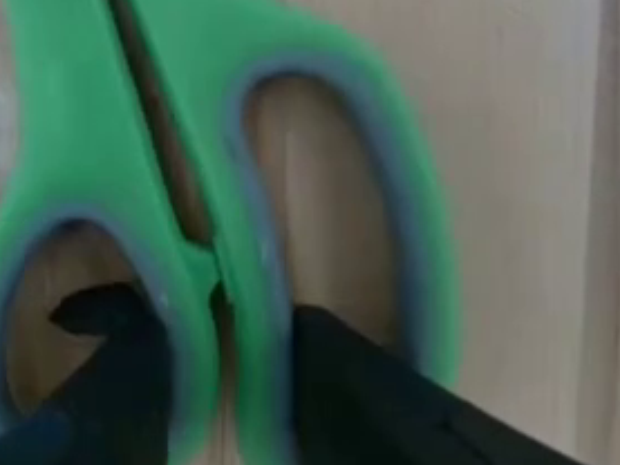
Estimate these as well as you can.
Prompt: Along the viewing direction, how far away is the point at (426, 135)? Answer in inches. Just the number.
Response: 3.9

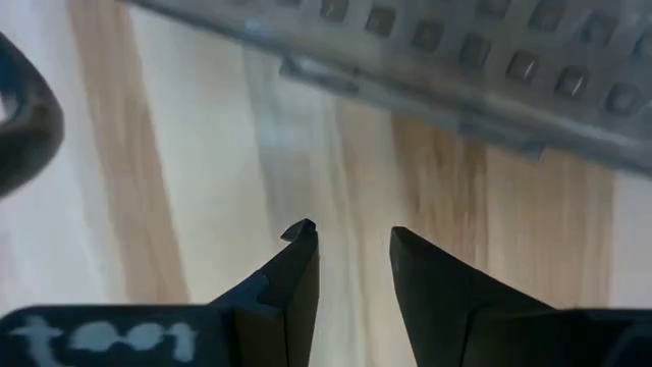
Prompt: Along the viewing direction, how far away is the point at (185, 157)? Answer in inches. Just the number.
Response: 5.5

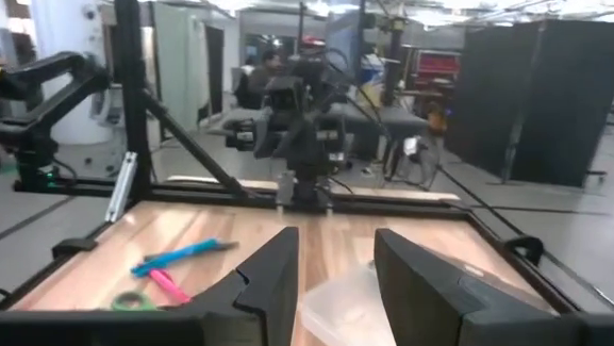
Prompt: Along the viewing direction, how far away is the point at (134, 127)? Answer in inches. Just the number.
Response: 27.8

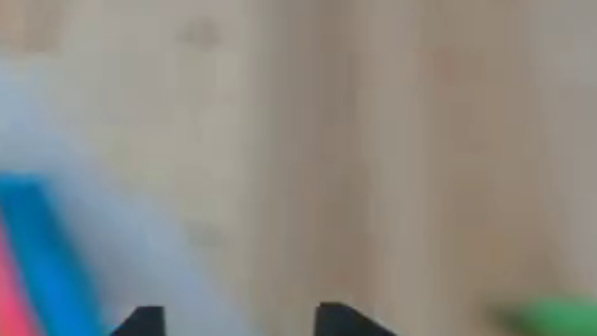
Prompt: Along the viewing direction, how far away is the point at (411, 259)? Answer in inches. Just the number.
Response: 7.9

